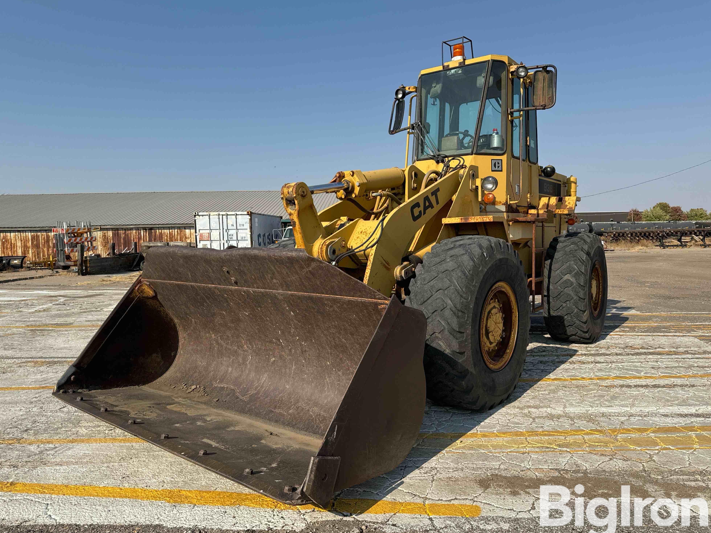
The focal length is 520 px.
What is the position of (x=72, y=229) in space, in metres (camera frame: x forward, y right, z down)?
(26.37, -14.39, -1.89)

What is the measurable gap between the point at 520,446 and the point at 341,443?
161 centimetres

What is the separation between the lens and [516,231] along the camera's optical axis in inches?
232

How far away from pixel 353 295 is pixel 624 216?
70670mm

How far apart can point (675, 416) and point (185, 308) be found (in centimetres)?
425

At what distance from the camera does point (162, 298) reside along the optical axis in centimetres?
470

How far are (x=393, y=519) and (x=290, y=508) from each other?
1.98 feet

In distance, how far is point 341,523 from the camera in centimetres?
274

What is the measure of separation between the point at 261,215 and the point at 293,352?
22777 millimetres

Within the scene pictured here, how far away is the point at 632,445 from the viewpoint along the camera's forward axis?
3639 mm

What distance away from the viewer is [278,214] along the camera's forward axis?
41702 millimetres

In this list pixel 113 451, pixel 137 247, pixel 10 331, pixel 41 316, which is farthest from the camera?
pixel 137 247

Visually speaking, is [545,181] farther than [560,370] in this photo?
Yes

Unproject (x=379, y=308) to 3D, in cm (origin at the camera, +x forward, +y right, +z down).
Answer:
(328, 15, 27)

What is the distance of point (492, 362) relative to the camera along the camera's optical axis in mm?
4367

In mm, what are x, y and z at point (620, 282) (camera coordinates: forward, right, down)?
(16454, 8428, 501)

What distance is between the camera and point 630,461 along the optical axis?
338 centimetres

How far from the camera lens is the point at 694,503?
9.34 feet

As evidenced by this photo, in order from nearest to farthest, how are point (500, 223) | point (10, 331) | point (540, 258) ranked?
point (500, 223), point (540, 258), point (10, 331)

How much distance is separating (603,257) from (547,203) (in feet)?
4.28

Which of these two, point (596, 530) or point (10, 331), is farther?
point (10, 331)

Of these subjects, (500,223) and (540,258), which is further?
(540,258)

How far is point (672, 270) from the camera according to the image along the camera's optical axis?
68.3 feet
